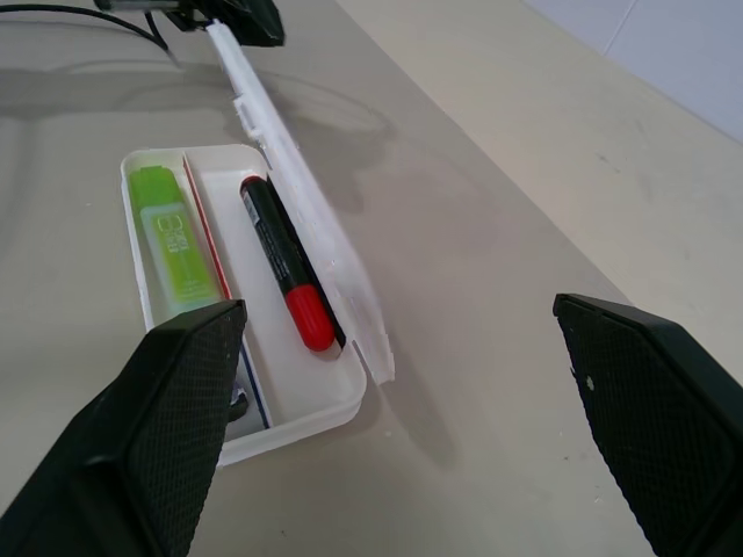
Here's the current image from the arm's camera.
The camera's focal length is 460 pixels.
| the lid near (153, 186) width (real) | 0.026 m. |
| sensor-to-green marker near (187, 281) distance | 0.239 m. |
